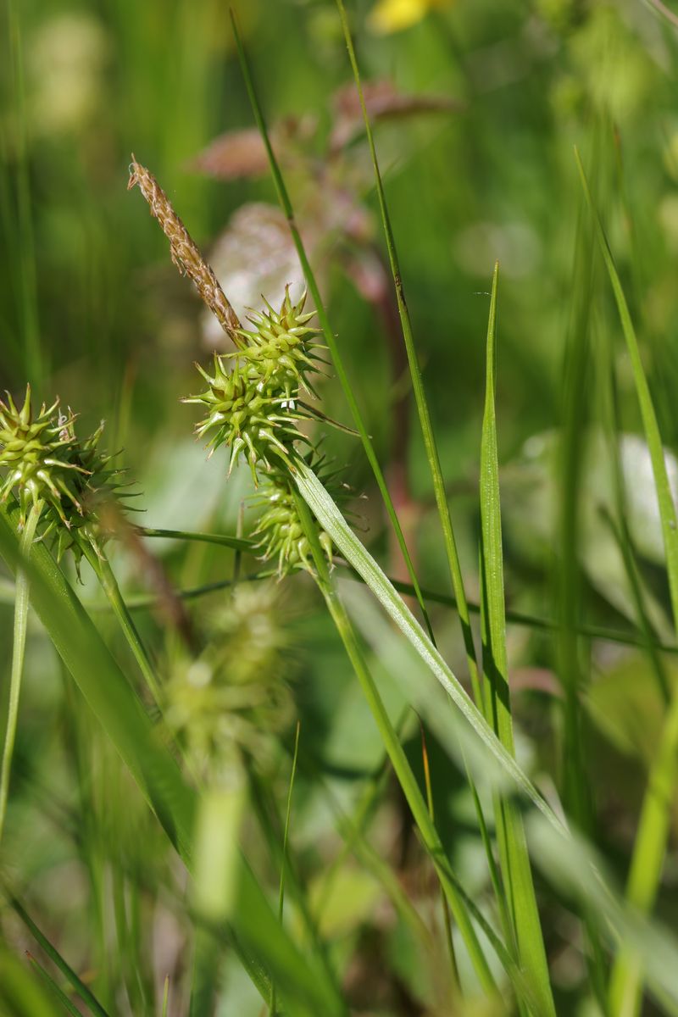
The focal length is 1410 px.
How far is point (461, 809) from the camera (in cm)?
13.6
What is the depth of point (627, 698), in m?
0.134
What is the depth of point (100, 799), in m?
0.126
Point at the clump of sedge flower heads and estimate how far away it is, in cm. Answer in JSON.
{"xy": [254, 390], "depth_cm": 10.2}
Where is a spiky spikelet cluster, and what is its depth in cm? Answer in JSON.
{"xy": [261, 387], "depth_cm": 10.2}
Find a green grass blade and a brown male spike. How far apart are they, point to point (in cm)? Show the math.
Green grass blade: pixel (322, 320), depth ≈ 10.7 cm
Brown male spike: pixel (186, 250), depth ≈ 10.1 cm
Offset across the image ≈ 1.1 cm
Depth offset = 10.7 - 10.1 = 0.6 cm
Straight-line distance = √(offset across the image² + depth offset²) = √(1.1² + 0.6²) = 1.3 cm
